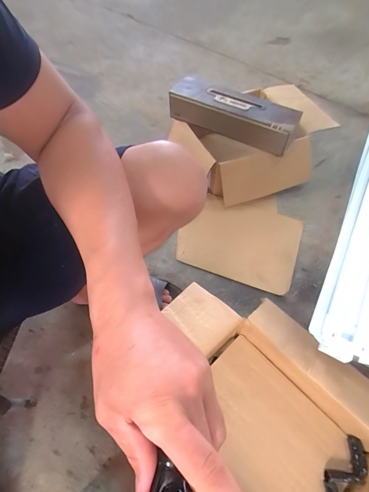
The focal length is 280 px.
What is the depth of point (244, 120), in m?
0.795
